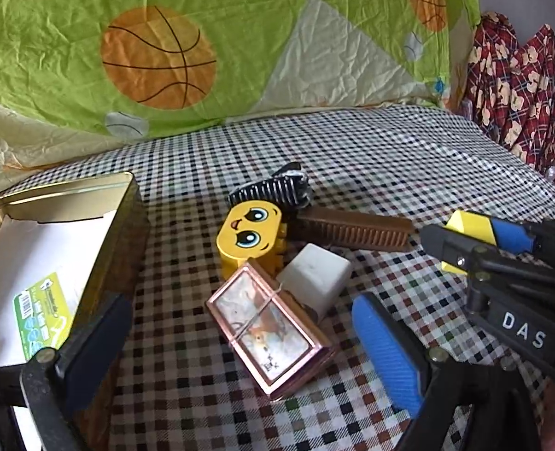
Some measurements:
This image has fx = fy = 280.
Question: Checking: how far is pixel x=116, y=271 from my camera right now? Roughly is fine. Tell me briefly.
Answer: Close to 15 cm.

Question: distance from camera to pixel x=337, y=385? Roughly is fine. Tell me briefly.
Answer: Around 13 cm.

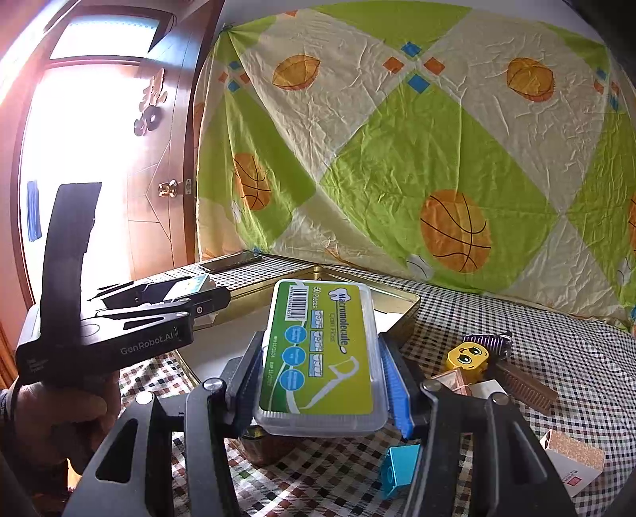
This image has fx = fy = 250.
Question: Checking: how far is pixel x=311, y=429 from my camera right now? Roughly is fine. Tell me briefly.
Answer: Close to 8 cm.

Question: distance from camera to pixel x=281, y=269? Roughly is fine. Tell me briefly.
Answer: Around 57 cm.

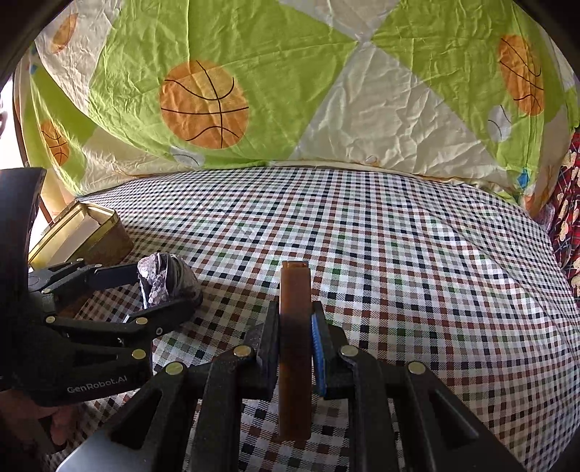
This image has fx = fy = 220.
Question: Checking: how far is pixel x=365, y=371 from my camera right now? Roughly is fine. Tell me briefly.
Answer: Close to 7 cm.

Question: distance from camera to pixel x=334, y=139? Roughly is fine. Tell me briefly.
Answer: Around 29 cm.

